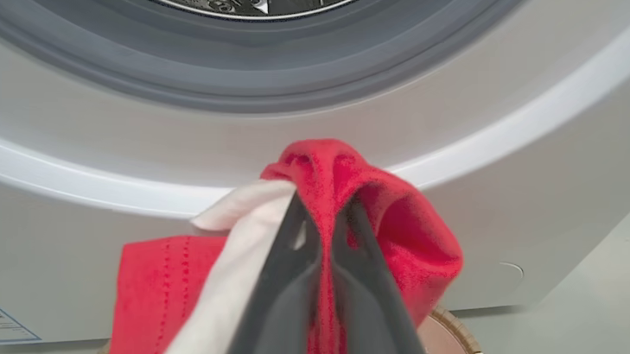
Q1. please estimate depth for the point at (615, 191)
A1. about 11.8 inches

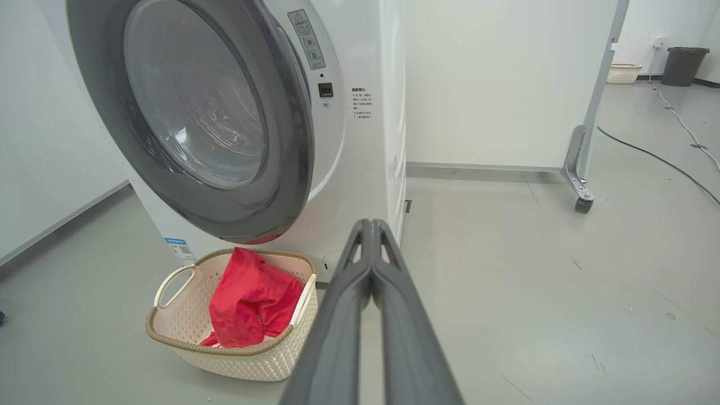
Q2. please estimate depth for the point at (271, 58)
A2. about 11.9 inches

